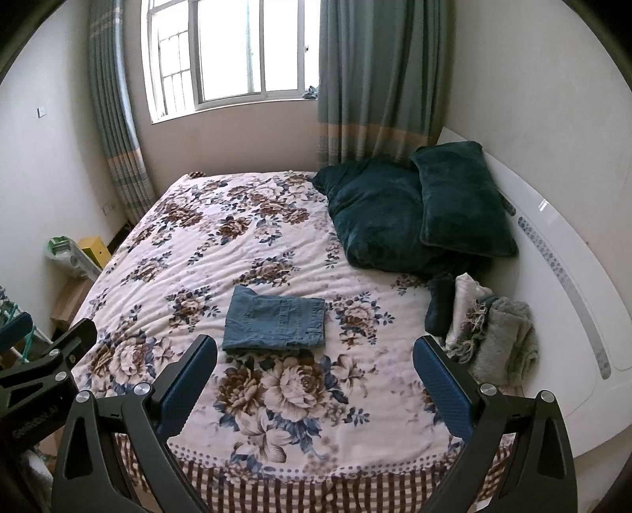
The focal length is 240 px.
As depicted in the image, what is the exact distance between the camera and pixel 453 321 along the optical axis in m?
0.735

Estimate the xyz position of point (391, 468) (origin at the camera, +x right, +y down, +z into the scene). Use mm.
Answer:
(204, 534, 456)

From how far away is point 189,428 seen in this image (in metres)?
0.516

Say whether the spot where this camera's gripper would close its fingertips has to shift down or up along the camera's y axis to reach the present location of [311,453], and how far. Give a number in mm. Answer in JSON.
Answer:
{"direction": "down", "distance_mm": 452}

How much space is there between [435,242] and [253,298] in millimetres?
710

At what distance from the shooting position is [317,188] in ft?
4.762

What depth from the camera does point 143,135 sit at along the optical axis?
62.41 inches

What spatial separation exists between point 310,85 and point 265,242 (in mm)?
1375

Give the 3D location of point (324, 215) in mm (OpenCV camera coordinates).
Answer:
(53, -275, 1261)

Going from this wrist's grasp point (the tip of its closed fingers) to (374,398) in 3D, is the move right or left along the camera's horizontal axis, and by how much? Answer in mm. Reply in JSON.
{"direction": "right", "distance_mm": 172}

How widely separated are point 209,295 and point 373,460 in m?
0.797

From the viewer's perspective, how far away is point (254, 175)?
1628 millimetres

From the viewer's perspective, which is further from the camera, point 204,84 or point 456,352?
point 204,84

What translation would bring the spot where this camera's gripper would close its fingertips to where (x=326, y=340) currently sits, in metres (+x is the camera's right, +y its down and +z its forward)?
(0.038, 0.199, 0.633)

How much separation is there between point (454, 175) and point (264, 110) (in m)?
1.413

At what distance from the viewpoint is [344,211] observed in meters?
1.095

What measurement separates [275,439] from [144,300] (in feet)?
2.490

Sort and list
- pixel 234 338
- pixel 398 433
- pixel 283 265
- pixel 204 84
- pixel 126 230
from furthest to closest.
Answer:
1. pixel 126 230
2. pixel 204 84
3. pixel 283 265
4. pixel 234 338
5. pixel 398 433

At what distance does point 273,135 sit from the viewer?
5.467 feet

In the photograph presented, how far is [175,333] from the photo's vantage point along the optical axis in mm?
747

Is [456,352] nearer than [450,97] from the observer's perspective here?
Yes

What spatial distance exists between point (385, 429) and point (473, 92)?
1763mm

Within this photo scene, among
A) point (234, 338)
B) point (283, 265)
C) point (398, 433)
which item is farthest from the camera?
point (283, 265)

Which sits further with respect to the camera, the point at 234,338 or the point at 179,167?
the point at 179,167

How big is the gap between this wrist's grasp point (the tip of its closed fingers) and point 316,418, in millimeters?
588

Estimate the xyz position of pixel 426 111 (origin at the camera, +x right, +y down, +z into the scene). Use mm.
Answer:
(804, -1118, 1340)

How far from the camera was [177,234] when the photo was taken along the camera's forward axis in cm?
115.9
